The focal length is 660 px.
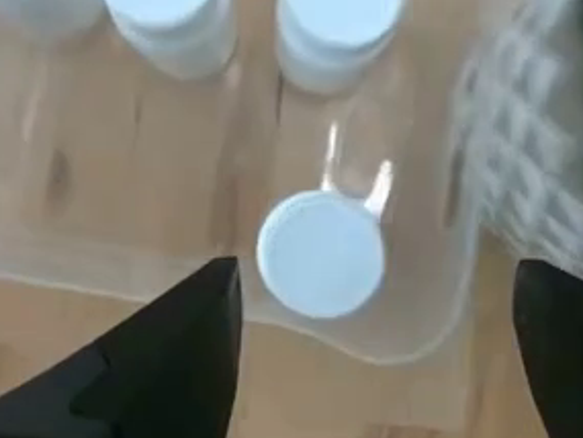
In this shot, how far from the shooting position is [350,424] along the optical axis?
287 mm

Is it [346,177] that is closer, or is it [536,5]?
[536,5]

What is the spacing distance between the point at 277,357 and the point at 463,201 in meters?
0.102

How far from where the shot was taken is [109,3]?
19.2cm

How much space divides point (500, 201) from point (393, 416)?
0.115 m

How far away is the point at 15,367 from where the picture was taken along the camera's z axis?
274 millimetres

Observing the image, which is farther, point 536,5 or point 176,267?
point 176,267

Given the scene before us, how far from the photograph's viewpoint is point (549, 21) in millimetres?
158

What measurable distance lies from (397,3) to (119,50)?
126mm

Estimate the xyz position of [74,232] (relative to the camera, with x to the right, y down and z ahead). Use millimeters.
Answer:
(-87, 5, 272)

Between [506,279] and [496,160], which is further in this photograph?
[506,279]

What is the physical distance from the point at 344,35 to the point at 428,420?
0.571 feet

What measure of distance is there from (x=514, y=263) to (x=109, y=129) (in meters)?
0.180

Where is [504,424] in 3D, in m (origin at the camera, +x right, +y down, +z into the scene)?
(0.092, 0.088, 0.288)

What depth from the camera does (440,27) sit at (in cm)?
27.6

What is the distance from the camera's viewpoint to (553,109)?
154 mm

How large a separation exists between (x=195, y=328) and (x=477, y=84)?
0.567ft

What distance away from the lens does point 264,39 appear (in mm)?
273

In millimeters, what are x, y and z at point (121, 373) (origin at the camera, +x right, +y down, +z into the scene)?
(-17, 16, 69)

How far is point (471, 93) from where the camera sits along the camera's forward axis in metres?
0.234

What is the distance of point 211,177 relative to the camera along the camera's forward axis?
274 millimetres
